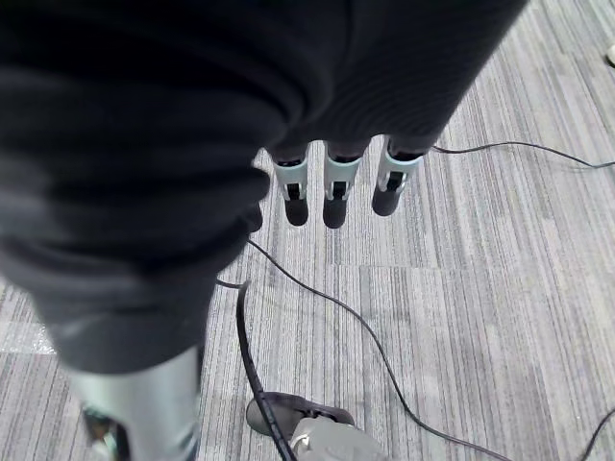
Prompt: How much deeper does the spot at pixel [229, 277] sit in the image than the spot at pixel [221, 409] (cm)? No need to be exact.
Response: 9 centimetres

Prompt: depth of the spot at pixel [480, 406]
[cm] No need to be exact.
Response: 58 centimetres

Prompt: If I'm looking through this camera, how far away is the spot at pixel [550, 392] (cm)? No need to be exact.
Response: 58 centimetres

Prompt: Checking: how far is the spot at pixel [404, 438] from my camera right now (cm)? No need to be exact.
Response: 55 centimetres

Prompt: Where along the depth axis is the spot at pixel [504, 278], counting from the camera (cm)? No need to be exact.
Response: 67 centimetres

